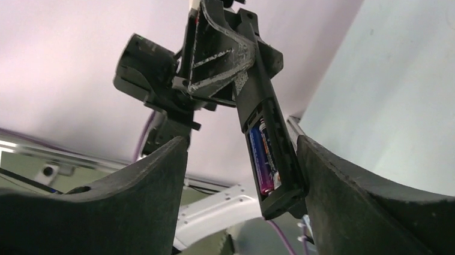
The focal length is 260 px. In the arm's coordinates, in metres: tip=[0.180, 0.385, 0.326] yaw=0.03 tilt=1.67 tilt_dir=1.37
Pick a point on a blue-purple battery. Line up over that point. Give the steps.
Blue-purple battery: pixel (264, 176)
Spot straight below the gripper: (259, 147)
Gap right in the picture ~ -0.006 m
Gap up in the picture ~ -0.016 m
Picture right, in the arm's axes = (cos(yaw), sin(yaw)) = (cos(0.03), sin(0.03)) = (1.000, 0.030)
Picture up, in the arm's axes = (-sin(yaw), cos(yaw)) = (-0.030, 1.000)
Move = gap right * picture right + gap up * picture up = -0.006 * (1.000, 0.030) + (-0.016) * (-0.030, 1.000) = (-0.006, -0.016) m
Goal = tip + move = (0.180, 0.385) + (-0.006, -0.016) = (0.174, 0.369) m
Length of the move = sqrt((-0.006)**2 + (-0.016)**2) = 0.017 m
Already lined up (within 0.02 m)? 0.017 < 0.02, so yes
